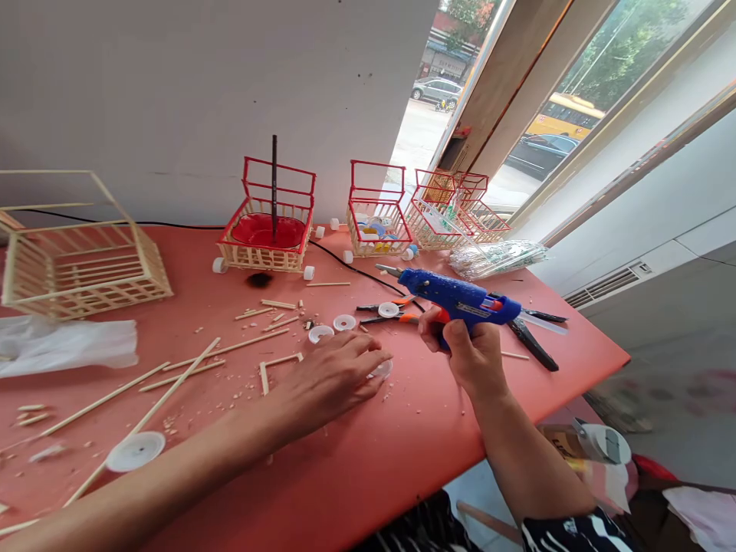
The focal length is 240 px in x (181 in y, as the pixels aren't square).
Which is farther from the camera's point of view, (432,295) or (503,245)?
(503,245)

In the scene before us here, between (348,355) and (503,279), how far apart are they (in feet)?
1.410

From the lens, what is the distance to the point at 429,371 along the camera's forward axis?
0.324 metres

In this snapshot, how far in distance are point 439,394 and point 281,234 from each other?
1.267 feet

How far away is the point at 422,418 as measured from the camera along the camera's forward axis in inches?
11.04

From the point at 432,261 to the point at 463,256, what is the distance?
8.0cm

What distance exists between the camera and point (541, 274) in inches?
23.71

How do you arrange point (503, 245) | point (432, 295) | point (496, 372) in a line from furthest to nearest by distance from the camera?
point (503, 245) → point (496, 372) → point (432, 295)

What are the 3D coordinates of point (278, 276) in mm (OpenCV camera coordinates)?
(-139, 2, 422)

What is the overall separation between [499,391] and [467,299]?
13.6 cm

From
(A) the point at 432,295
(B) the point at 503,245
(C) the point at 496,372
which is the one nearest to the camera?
(A) the point at 432,295

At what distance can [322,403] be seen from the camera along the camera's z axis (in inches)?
8.59

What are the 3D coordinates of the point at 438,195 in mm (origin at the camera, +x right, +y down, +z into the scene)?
(197, -291, 654)

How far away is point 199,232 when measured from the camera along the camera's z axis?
0.448 m

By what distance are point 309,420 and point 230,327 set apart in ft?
0.643

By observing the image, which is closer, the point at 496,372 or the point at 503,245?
the point at 496,372

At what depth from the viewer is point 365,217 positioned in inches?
18.99

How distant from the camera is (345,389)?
229 mm

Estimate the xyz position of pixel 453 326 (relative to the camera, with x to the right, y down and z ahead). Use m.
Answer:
(0.071, 0.056, 0.192)

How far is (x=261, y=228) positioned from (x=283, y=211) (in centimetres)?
6.1

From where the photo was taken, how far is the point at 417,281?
18.7cm

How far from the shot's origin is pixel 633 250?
0.413 metres
